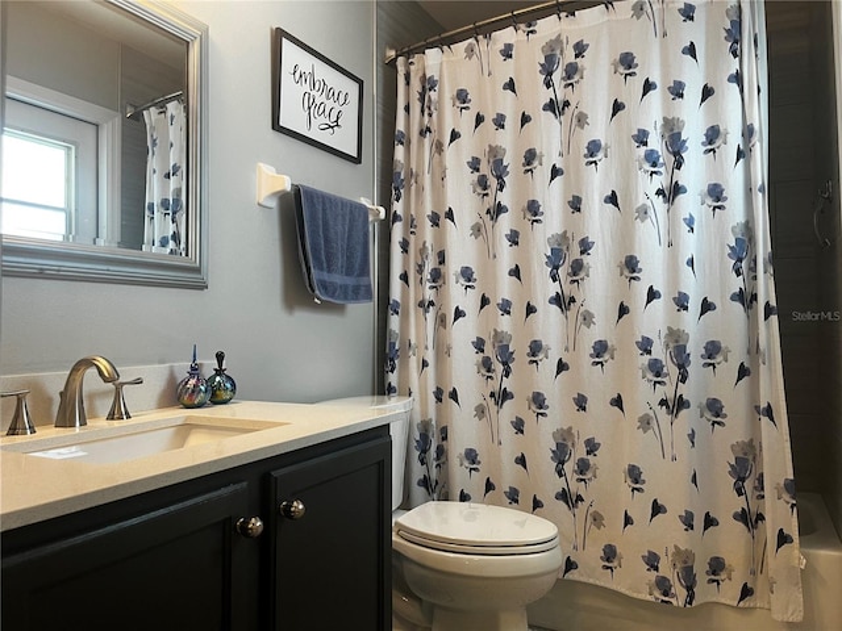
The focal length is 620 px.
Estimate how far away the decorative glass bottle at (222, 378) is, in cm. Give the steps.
Opposite edges: (218, 350), (224, 404)
Physical size ≈ 13.3 cm
Size in the image = √((224 - 218)² + (404 - 350)²) = 54 px
Depth = focal length × physical size / size in the image = 620 × 13.3 / 54 = 152.7 cm
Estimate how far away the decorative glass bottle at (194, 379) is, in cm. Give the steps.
Opposite edges: (192, 346), (208, 399)
Physical size ≈ 13.1 cm
Size in the image = √((208 - 192)² + (399 - 346)²) = 55 px
Depth = focal length × physical size / size in the image = 620 × 13.1 / 55 = 147.7 cm
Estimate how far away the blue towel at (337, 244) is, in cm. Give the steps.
Opposite edges: (330, 193), (342, 304)
Physical size ≈ 35.8 cm
Size in the image = √((342 - 330)² + (304 - 193)²) = 112 px
Depth = focal length × physical size / size in the image = 620 × 35.8 / 112 = 198.2 cm
